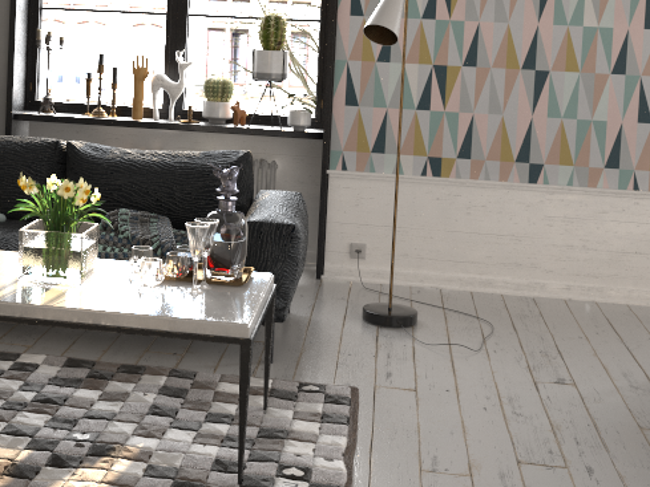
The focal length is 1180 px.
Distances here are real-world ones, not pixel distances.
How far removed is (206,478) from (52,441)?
21.5 inches

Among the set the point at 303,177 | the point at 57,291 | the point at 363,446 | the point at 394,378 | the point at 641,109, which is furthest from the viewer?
the point at 303,177

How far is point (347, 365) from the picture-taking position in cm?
500

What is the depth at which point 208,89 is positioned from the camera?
6.46m

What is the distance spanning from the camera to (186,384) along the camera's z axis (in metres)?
4.54

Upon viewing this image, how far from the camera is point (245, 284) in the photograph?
4.05 meters

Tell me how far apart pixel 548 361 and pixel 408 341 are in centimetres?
60

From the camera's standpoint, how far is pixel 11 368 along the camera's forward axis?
14.9 feet

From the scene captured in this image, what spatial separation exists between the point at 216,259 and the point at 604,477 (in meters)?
1.42

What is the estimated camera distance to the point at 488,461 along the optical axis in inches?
161

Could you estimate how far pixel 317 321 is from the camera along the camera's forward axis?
18.5 feet

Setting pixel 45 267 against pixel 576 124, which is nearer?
pixel 45 267

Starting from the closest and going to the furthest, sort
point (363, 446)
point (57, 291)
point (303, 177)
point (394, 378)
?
point (57, 291)
point (363, 446)
point (394, 378)
point (303, 177)

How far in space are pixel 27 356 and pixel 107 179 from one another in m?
1.00

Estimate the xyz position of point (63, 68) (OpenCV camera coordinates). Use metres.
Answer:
(-8.52, -5.65, 37.51)

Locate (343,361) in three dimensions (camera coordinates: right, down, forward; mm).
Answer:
(70, 482, 5047)

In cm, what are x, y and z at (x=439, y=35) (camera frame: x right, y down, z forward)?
(61, -111, 627)

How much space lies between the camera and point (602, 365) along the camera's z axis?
530 centimetres

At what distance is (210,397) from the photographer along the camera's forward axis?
14.5 ft

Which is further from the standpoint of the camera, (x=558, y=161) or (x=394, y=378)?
(x=558, y=161)

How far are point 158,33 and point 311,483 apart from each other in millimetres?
34591

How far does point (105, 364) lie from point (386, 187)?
2.25 meters

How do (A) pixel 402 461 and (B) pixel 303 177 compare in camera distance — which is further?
(B) pixel 303 177
